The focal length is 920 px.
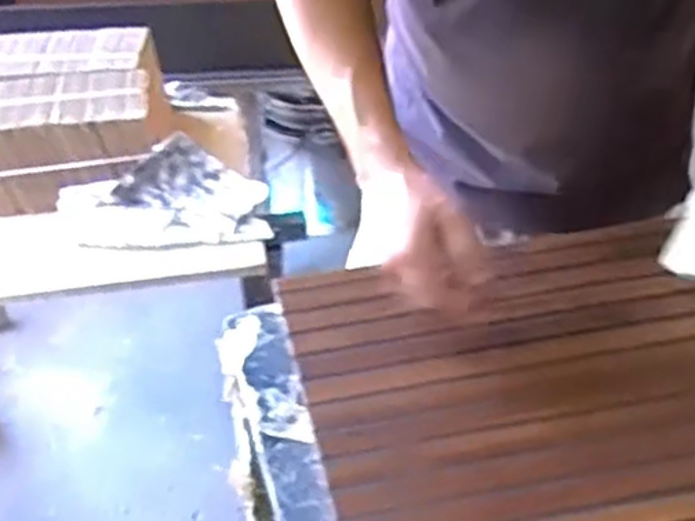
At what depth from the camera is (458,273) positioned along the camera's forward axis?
79.1 cm

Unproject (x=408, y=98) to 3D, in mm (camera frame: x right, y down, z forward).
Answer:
(67, -177, 1029)

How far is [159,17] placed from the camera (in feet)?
7.64

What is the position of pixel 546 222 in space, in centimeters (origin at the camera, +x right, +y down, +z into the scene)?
(22.8, -4.2, 105.8)

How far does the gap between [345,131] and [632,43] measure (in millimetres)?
292

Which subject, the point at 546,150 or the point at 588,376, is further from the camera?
the point at 546,150

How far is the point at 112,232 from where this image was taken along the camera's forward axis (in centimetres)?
144.8

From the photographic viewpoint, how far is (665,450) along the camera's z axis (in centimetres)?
77.4

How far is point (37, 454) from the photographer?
186.7cm

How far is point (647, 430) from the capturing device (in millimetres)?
791

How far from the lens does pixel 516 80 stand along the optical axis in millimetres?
937

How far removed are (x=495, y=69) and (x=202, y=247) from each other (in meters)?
0.65

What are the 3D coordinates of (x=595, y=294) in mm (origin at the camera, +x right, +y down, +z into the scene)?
(249, 35, 925)

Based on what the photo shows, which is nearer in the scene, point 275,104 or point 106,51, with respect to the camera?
point 106,51

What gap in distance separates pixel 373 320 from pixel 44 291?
25.81 inches

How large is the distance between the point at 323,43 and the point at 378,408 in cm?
33.9

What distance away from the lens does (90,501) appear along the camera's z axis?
1762 millimetres

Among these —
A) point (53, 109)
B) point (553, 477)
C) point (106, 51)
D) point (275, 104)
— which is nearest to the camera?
point (553, 477)

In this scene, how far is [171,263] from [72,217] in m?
0.19

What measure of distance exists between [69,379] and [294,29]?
139.1 centimetres

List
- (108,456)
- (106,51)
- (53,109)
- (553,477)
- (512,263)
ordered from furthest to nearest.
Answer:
(108,456), (106,51), (53,109), (512,263), (553,477)

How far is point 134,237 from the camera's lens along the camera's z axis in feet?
4.71

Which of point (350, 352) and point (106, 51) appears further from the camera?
point (106, 51)
